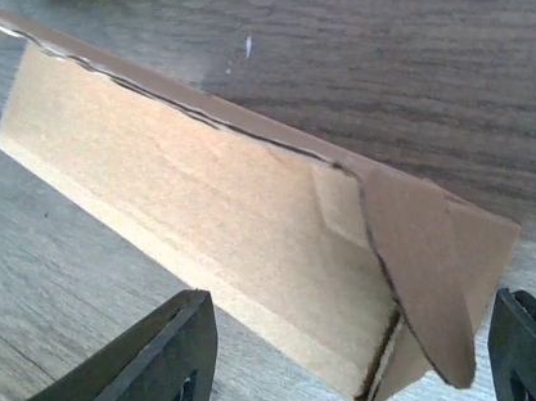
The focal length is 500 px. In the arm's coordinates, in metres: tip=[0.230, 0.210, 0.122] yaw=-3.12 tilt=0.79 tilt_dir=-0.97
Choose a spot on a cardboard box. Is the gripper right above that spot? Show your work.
Cardboard box: pixel (356, 265)
Spot straight below the gripper: (386, 311)
Gap right in the image: about -0.007 m
Gap up in the image: about 0.009 m
Image right, in the arm's axes = (cos(yaw), sin(yaw)) = (cos(-3.12), sin(-3.12)) = (-1.000, -0.022)
Image up, in the arm's axes = (-sin(yaw), cos(yaw)) = (0.022, -1.000)
Move = gap right * image right + gap up * image up = -0.007 * (-1.000, -0.022) + 0.009 * (0.022, -1.000) = (0.007, -0.009) m
Target = tip + move = (0.230, 0.210) + (0.007, -0.009) = (0.237, 0.201) m
Distance to move = sqrt(0.007^2 + (-0.009)^2) = 0.011 m
Lined up (within 0.02 m)? 0.011 < 0.02, so yes
